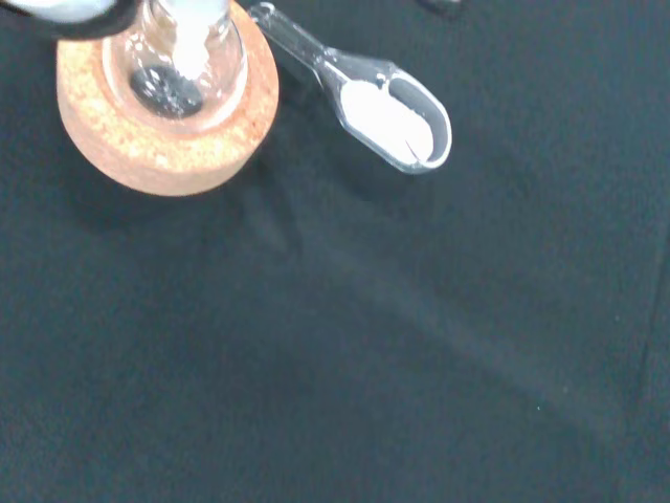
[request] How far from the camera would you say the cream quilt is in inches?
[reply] not found
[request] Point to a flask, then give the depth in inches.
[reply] (181, 64), 8.6 in
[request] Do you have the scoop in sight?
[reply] yes
